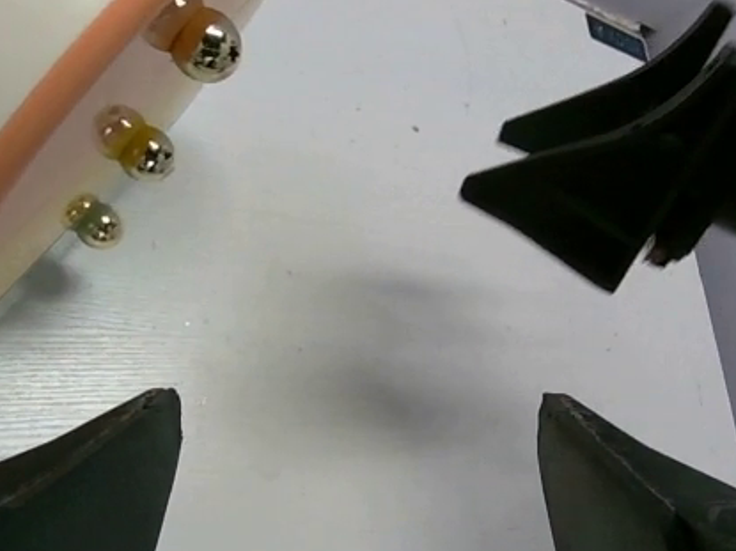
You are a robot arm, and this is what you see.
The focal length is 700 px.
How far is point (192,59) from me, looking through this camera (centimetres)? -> 22.5 cm.
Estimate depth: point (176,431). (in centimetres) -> 15.0 cm.
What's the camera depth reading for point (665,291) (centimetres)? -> 71.7 cm.
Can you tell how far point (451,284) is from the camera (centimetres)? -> 54.8 cm.
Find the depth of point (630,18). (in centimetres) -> 87.8 cm.
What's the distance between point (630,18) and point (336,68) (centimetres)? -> 50.4 cm.
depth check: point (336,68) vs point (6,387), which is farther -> Point (336,68).
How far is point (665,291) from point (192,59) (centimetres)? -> 61.8 cm.
